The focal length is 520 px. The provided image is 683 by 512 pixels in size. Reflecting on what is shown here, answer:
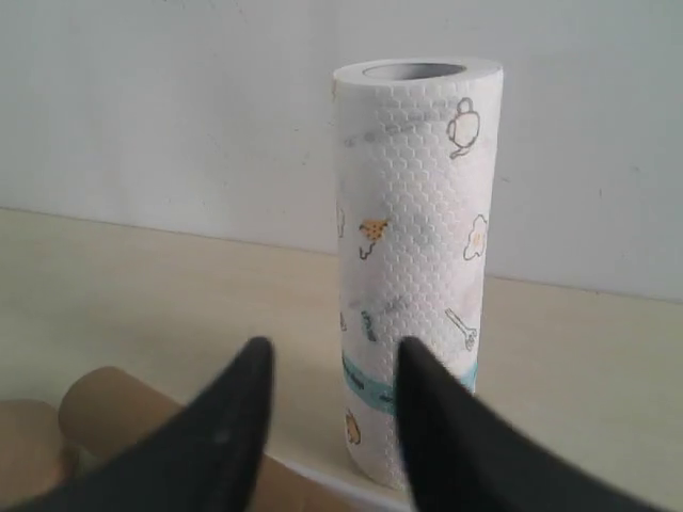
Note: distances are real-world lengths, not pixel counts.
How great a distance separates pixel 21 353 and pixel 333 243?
32.2 cm

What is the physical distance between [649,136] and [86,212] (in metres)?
0.697

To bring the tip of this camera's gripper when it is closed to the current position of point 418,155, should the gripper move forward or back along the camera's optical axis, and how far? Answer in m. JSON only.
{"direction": "forward", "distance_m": 0.118}

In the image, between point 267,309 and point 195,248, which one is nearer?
point 267,309

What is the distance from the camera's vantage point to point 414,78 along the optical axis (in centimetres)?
27.6

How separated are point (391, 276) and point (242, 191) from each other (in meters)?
0.392

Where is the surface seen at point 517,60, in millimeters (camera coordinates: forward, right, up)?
(442, 148, 145)

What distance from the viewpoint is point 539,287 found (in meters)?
0.516

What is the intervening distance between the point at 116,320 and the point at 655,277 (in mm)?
505

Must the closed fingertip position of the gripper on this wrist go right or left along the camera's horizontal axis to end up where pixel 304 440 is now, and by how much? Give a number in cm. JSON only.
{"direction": "left", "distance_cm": 2.4}

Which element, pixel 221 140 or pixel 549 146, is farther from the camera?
pixel 221 140

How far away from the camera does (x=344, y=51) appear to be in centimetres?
50.0

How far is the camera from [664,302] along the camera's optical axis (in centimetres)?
47.8

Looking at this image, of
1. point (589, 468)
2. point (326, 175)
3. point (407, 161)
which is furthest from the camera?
point (326, 175)

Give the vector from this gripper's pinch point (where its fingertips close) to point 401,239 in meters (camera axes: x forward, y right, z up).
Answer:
(0.134, 0.030, 0.029)

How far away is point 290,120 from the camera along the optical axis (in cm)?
55.4

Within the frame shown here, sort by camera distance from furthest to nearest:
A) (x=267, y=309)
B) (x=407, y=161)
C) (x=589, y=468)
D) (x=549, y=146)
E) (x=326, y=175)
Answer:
(x=326, y=175) → (x=267, y=309) → (x=549, y=146) → (x=407, y=161) → (x=589, y=468)

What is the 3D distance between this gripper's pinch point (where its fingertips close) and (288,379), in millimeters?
318

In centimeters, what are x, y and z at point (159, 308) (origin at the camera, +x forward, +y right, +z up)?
(53.6, -18.3, -7.6)

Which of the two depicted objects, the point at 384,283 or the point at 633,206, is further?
the point at 633,206

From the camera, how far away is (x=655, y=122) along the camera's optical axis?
0.420 meters

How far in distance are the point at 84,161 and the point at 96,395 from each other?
0.687m

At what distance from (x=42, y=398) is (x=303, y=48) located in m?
0.475

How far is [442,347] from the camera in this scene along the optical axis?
280 millimetres

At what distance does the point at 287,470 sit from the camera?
11.03 inches

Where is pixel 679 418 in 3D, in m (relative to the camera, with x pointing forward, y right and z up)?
(0.086, 0.055, -0.030)

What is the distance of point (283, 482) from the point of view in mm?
272
